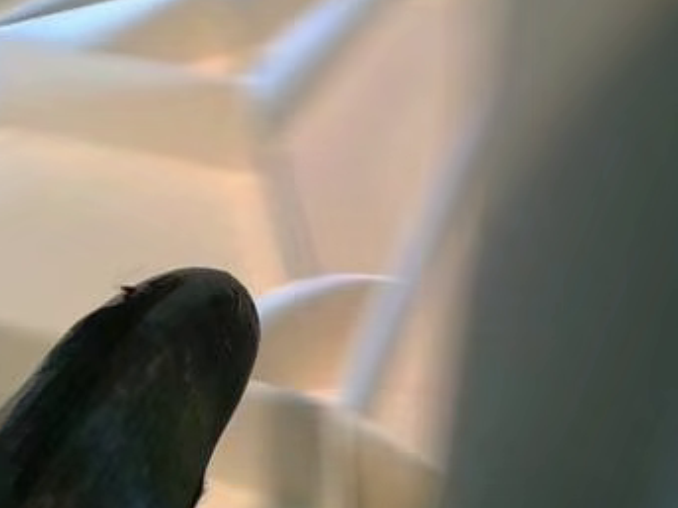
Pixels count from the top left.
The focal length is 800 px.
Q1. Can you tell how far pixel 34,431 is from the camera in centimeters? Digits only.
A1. 6.6

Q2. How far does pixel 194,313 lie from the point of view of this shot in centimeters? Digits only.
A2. 8.5

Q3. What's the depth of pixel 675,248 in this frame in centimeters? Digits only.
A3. 7.2

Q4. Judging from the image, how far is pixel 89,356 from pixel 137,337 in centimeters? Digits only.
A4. 0.5

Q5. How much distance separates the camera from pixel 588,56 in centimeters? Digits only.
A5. 7.7

